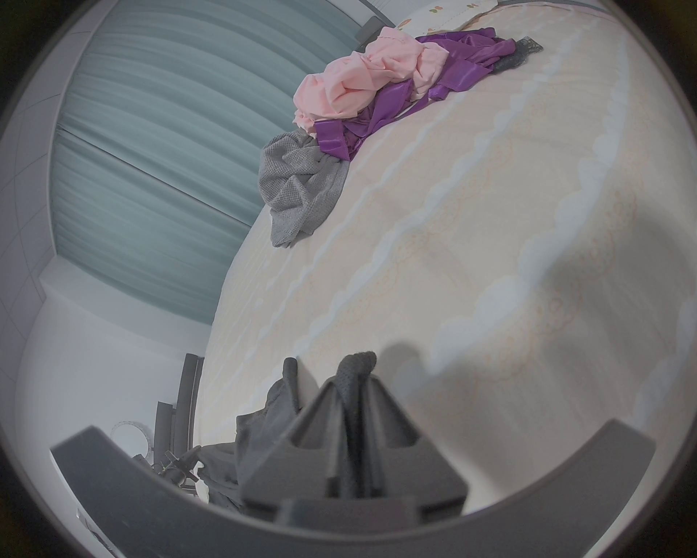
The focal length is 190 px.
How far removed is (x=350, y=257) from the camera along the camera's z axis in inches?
6.30

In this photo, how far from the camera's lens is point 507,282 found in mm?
67

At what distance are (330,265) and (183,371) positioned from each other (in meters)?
2.509

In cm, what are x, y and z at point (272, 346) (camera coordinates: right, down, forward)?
(-8.9, 8.0, 20.8)

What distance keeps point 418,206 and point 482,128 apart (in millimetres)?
85

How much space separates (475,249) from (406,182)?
3.56 inches

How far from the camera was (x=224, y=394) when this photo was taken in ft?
0.992

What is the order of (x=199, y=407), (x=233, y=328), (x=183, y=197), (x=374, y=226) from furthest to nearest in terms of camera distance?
1. (x=183, y=197)
2. (x=199, y=407)
3. (x=233, y=328)
4. (x=374, y=226)

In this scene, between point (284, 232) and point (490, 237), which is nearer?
point (490, 237)

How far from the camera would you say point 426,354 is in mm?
83

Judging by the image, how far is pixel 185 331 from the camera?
6.223ft

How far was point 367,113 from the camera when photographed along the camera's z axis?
226 mm

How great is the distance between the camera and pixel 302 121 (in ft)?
0.800

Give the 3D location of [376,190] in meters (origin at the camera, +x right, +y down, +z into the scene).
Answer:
(0.028, -0.085, 0.171)

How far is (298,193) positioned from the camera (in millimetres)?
236

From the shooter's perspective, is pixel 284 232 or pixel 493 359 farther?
pixel 284 232

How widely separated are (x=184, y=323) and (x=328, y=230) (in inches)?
110.45

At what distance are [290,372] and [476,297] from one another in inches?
5.67

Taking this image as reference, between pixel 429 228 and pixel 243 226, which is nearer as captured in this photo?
pixel 429 228

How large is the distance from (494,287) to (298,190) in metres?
0.232

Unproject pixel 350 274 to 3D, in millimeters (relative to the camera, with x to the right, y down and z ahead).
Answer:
(2, -3, 151)

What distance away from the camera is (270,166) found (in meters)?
0.230

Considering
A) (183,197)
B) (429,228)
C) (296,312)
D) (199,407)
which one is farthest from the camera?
(183,197)
